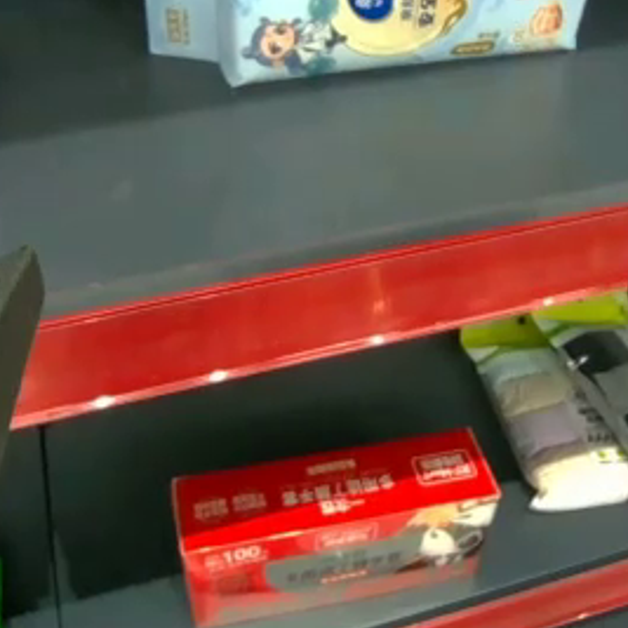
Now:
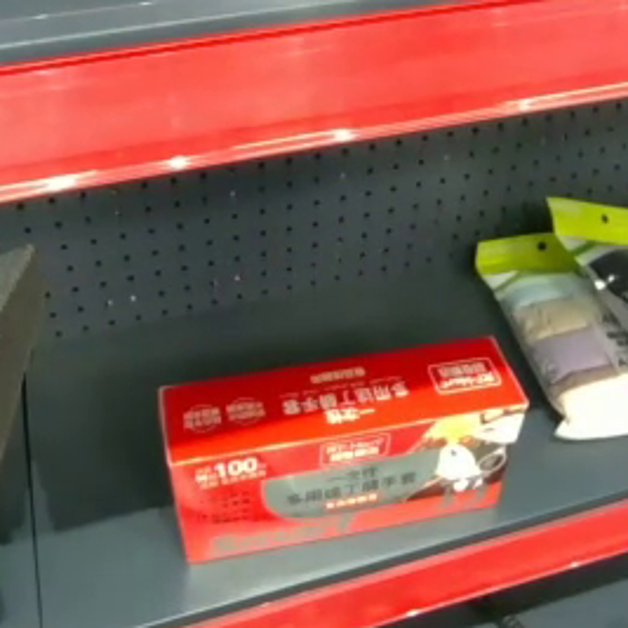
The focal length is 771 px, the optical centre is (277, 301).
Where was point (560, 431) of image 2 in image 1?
[535, 504]
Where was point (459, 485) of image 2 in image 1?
[440, 561]
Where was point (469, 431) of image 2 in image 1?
[448, 518]
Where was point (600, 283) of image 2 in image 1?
[572, 363]
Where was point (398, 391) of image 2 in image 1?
[385, 483]
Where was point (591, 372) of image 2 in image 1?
[563, 448]
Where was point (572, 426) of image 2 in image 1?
[545, 499]
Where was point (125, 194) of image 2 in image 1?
hidden
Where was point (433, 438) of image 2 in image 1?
[416, 524]
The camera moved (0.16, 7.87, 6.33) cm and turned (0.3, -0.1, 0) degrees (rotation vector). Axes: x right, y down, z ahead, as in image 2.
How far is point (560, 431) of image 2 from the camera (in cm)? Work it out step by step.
In image 1: (535, 504)
Lens distortion: small
Without the rotation = (535, 504) rotated by (-0.3, 0.1, 0) degrees = (537, 508)
Disparity in y = 508 - 431 = 77 px
Pixels from centre = 508 - 301 = 207 px
Depth = (focal length * move down - pixels from centre * move ahead) / disparity = (771 * 7.87 - 207 * 6.33) / 77 = (6067.77 - 1310.31) / 77 = 4757.46 / 77 = 61.8 cm
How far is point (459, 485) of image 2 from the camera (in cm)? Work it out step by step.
In image 1: (440, 561)
Lens distortion: small
Without the rotation = (440, 561) rotated by (-0.3, 0.1, 0) degrees = (442, 566)
Disparity in y = 566 - 485 = 81 px
Pixels from centre = 566 - 301 = 265 px
Depth = (focal length * move down - pixels from centre * move ahead) / disparity = (771 * 7.87 - 265 * 6.33) / 81 = (6067.77 - 1677.45) / 81 = 4390.32 / 81 = 54.2 cm
